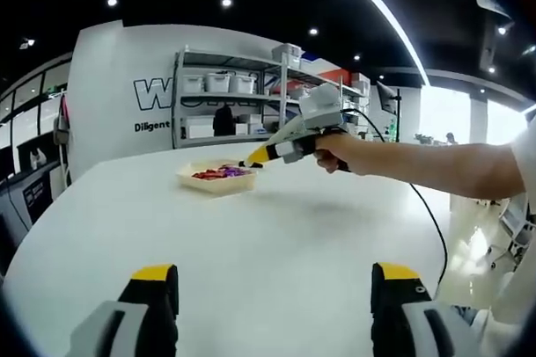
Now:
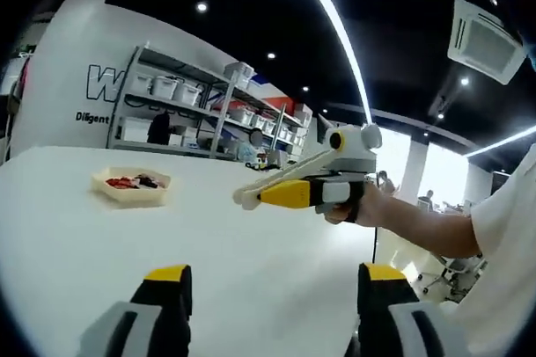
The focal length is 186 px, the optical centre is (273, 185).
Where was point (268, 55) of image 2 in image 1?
[310, 32]
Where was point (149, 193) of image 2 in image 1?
[237, 180]
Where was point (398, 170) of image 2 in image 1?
[463, 131]
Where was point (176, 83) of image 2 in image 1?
[229, 77]
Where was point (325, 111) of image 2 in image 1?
[381, 77]
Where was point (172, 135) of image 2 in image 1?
[237, 125]
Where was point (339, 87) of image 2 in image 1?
[389, 51]
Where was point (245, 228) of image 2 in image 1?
[334, 200]
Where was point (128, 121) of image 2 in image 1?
[191, 120]
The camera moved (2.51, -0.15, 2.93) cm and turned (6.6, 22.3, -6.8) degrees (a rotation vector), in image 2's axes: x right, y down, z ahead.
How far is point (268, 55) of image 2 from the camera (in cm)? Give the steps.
In image 1: (310, 32)
Lens distortion: too large to triangulate
Depth by eye ≈ 299.1 cm
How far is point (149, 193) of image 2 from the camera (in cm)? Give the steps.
In image 1: (237, 180)
Lens distortion: too large to triangulate
Depth by eye ≈ 30.6 cm
